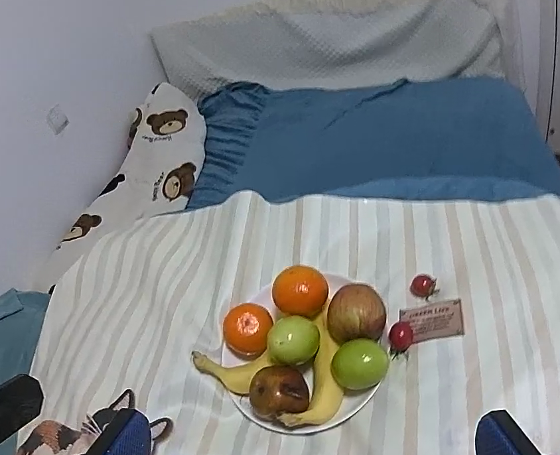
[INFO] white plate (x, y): (x=351, y=407)
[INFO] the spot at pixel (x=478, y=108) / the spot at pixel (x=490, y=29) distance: 39.1 cm
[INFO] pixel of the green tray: not in this picture
